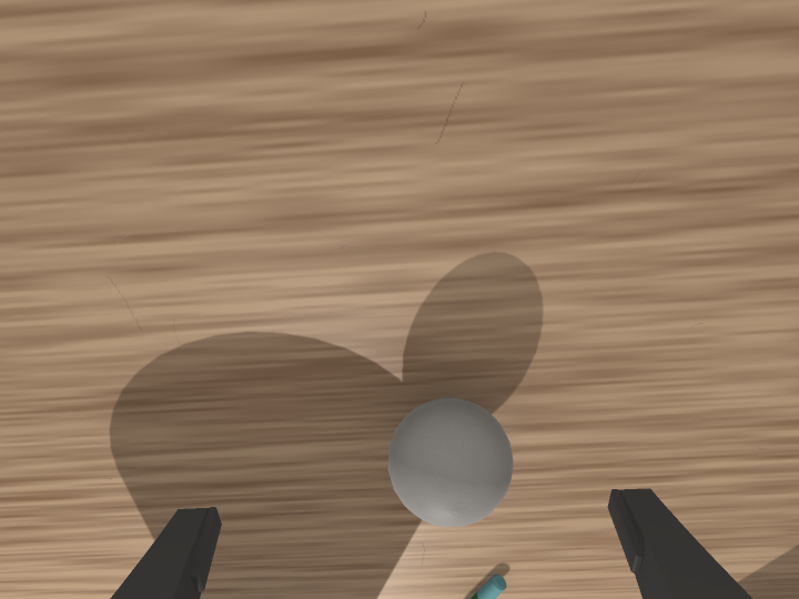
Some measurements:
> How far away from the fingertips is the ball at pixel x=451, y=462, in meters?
0.04 metres
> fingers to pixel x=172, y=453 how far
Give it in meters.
0.12 metres
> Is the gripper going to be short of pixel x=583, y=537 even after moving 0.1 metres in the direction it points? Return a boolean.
false
